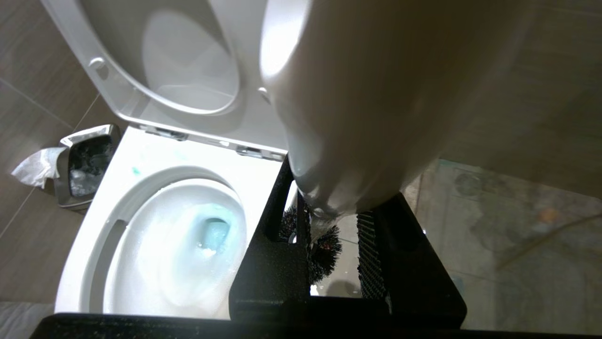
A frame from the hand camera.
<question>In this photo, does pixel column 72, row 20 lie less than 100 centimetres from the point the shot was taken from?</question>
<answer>Yes</answer>
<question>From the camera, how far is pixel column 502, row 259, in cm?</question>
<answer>About 86.4 centimetres</answer>
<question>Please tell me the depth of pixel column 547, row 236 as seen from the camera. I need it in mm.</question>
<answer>About 883 millimetres</answer>
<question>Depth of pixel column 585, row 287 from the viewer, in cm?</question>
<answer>About 82.1 centimetres</answer>
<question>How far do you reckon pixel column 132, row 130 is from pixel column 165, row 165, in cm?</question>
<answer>About 12.2 centimetres</answer>
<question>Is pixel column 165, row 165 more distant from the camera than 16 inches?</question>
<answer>Yes</answer>
